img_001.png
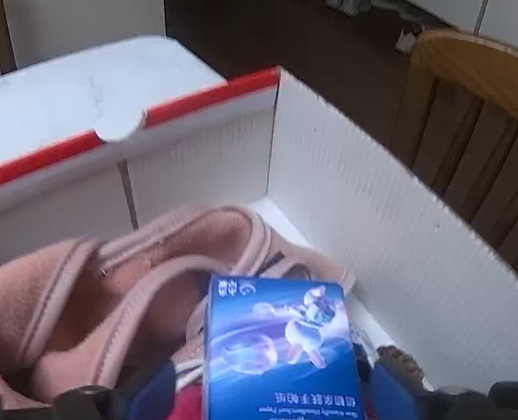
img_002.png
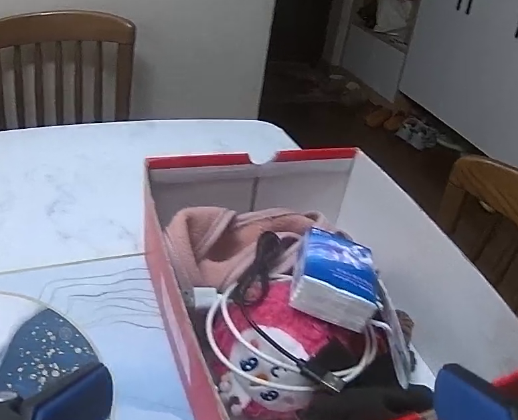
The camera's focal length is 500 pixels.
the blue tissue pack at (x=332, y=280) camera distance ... 30 cm.
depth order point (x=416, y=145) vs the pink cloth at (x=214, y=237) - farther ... Point (x=416, y=145).
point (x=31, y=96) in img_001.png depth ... 44 cm.
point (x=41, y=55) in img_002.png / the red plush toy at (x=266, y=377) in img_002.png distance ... 111 cm.
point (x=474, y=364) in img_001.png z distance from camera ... 22 cm.
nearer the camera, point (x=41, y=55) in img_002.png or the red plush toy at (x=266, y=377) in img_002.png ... The red plush toy at (x=266, y=377) in img_002.png.
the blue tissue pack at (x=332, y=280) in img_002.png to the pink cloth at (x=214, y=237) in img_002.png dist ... 9 cm.
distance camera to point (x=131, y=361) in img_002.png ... 36 cm.
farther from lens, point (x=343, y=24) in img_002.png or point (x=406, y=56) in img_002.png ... Point (x=343, y=24) in img_002.png.
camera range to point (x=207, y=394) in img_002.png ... 25 cm.
